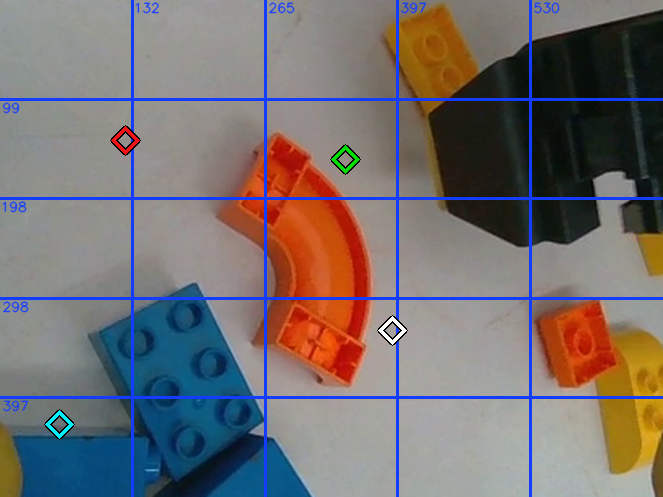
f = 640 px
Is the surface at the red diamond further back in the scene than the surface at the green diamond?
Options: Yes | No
No
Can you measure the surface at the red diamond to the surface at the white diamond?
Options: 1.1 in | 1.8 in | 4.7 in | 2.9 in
4.7 in
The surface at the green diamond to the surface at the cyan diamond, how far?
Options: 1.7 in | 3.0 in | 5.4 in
5.4 in
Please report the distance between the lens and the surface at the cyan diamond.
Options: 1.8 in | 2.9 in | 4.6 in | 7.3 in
7.3 in
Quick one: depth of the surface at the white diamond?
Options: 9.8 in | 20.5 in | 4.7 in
9.8 in
